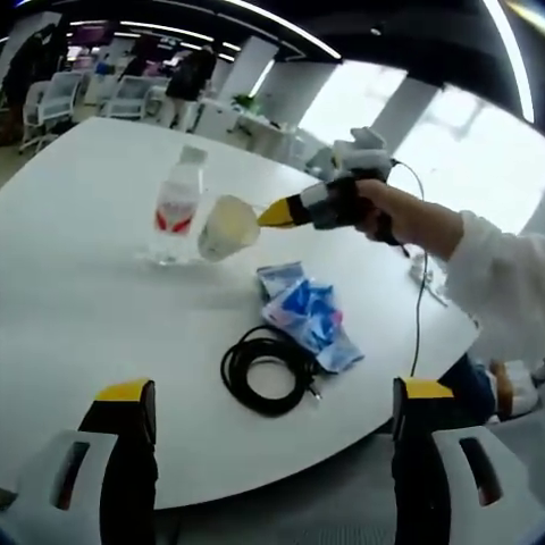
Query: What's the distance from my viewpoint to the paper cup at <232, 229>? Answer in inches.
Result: 11.6in
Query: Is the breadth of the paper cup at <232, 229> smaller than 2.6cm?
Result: no
